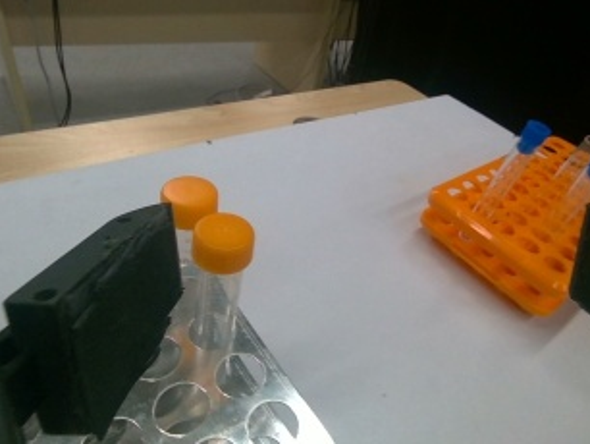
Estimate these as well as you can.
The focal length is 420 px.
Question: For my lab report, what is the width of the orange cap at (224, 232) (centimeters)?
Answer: approximately 1.9 centimeters

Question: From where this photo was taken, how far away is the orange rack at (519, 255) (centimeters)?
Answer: approximately 29.6 centimeters

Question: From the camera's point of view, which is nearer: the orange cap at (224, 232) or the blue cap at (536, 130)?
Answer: the orange cap

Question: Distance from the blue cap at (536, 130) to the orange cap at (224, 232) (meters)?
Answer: approximately 0.232 meters

